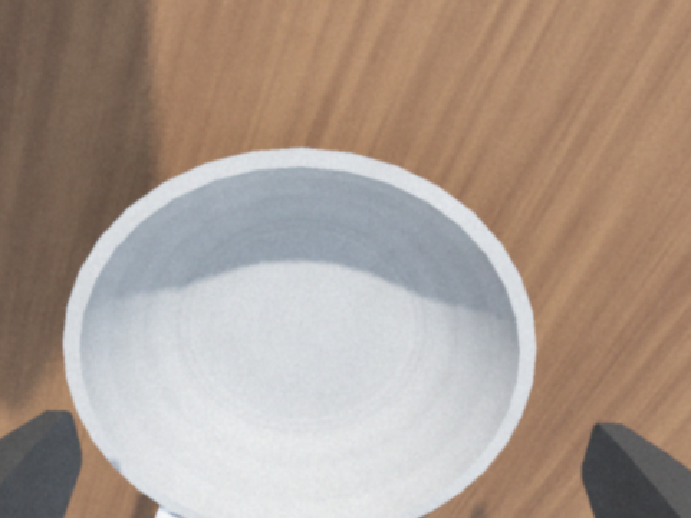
- I want to know how far the bowl at (299, 346) is from the camera.
- about 0.128 m
- I want to know how far the surface at (132, 138) is from the camera.
- about 0.111 m
- I want to know how far the surface at (171, 165) is from the camera.
- about 0.114 m
- I want to know how far the surface at (2, 228) is from the camera.
- about 0.117 m
- I want to know how far the surface at (154, 168) is from the camera.
- about 0.114 m
- I want to know how far the surface at (609, 234) is from the camera.
- about 0.125 m
- I want to know how far the surface at (375, 213) is from the camera.
- about 0.110 m
- the surface at (206, 205) further than 0.16 m from cam
- nope
